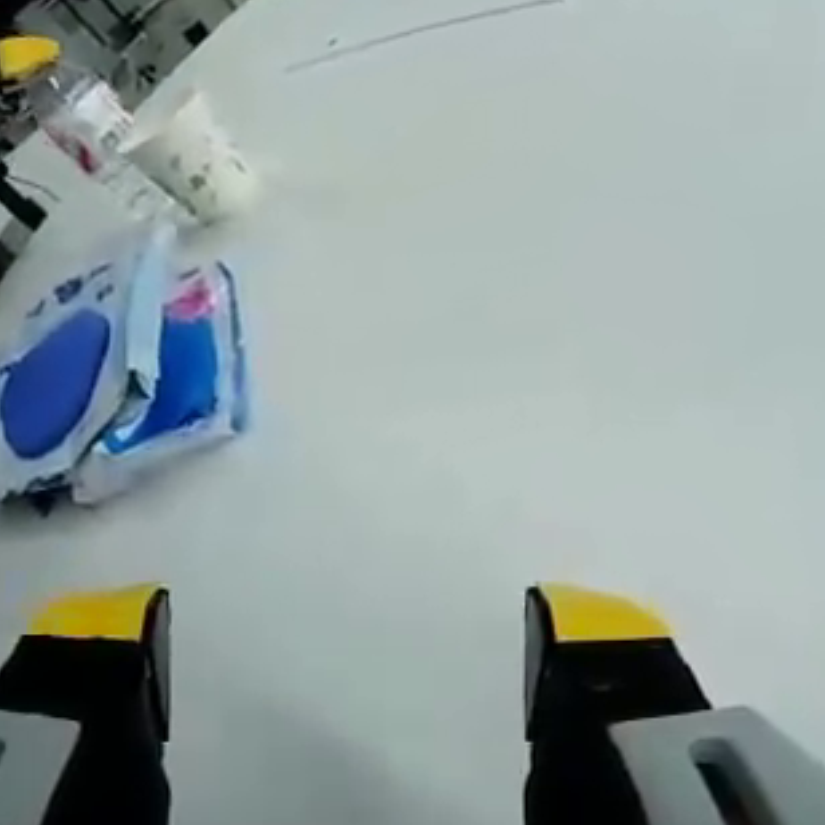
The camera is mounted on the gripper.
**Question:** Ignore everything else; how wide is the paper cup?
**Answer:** 0.053m

